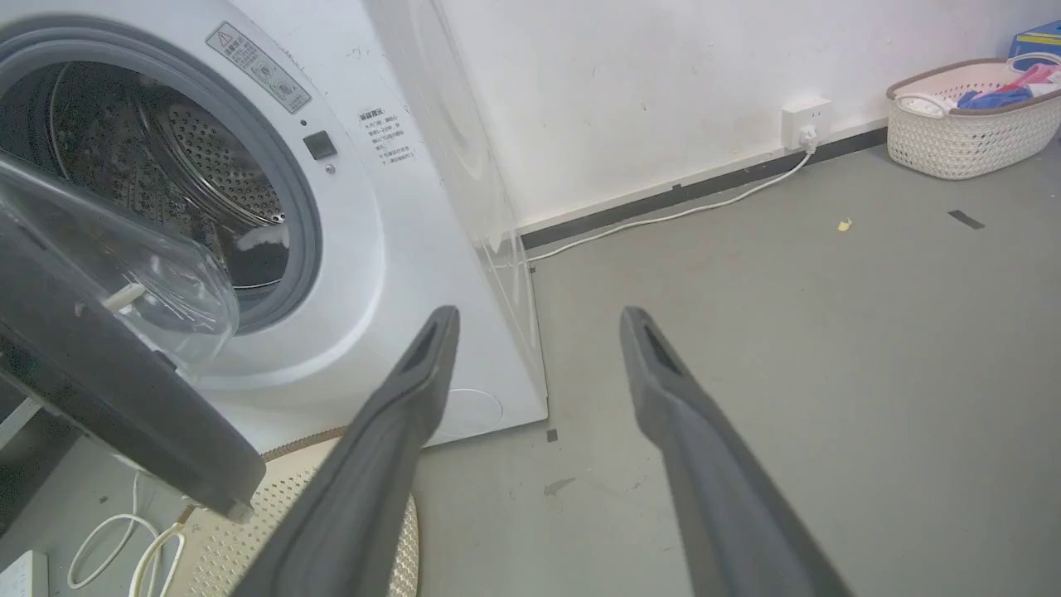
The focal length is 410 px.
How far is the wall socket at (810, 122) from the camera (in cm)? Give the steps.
Actual size ≈ 10.7 cm
Edges: (782, 128), (832, 119)
Size in pixels = √((832 - 782)² + (128 - 119)²) = 51 px
Depth = focal length · actual size / size in pixels = 410 · 10.7 / 51 = 86.0 cm
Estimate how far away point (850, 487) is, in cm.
46.2
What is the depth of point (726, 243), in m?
0.85
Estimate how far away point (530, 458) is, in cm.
61.5
